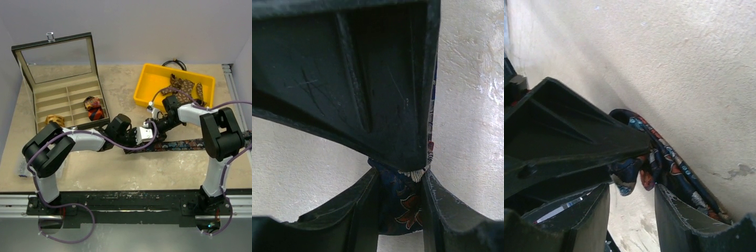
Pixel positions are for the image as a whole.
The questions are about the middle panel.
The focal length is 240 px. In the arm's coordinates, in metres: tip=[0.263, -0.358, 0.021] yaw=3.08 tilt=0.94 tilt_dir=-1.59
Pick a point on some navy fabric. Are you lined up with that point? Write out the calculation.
Navy fabric: pixel (400, 204)
Spot straight below the gripper: (401, 171)
Error right in the image ~ 0.000 m
Error up in the image ~ -0.019 m
Image right, in the arm's axes = (cos(yaw), sin(yaw)) = (cos(3.08), sin(3.08)) = (-0.998, 0.062)
Image up, in the arm's axes = (-sin(yaw), cos(yaw)) = (-0.062, -0.998)
Move = error right * image right + error up * image up = 0.000 * (-0.998, 0.062) + (-0.019) * (-0.062, -0.998) = (0.001, 0.019) m
Target = tip + move = (0.263, -0.358) + (0.001, 0.019) = (0.264, -0.339) m
Length of the move = sqrt(0.001**2 + 0.019**2) = 0.019 m
Lined up (within 0.02 m)? 0.019 < 0.02, so yes
